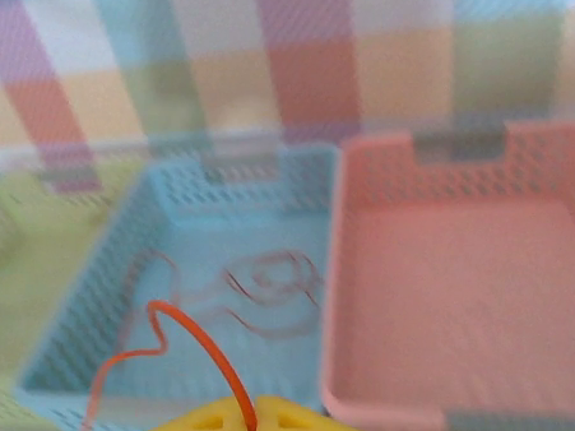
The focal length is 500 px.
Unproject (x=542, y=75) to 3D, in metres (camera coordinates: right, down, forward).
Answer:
(0.229, -0.126, 0.477)

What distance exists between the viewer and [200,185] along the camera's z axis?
0.531m

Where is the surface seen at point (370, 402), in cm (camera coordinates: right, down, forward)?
(5.9, 13.4, 35.8)

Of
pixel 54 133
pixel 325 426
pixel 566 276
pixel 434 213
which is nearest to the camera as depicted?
pixel 325 426

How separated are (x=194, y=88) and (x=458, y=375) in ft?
1.278

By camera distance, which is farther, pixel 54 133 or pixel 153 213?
pixel 54 133

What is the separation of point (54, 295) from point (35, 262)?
7.9 centimetres

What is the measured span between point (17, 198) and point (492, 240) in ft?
1.732

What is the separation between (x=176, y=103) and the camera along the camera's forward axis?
570 millimetres

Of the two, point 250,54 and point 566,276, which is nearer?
point 566,276

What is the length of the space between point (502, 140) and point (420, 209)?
0.098 metres

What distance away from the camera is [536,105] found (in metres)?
0.494

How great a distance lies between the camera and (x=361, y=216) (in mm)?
521

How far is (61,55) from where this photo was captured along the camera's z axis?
560 mm

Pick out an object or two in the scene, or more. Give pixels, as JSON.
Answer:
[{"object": "orange cable", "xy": [222, 365]}]

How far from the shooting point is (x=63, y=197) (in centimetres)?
57.9

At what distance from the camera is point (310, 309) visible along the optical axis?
437 mm

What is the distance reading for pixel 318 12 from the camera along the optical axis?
47.9 centimetres
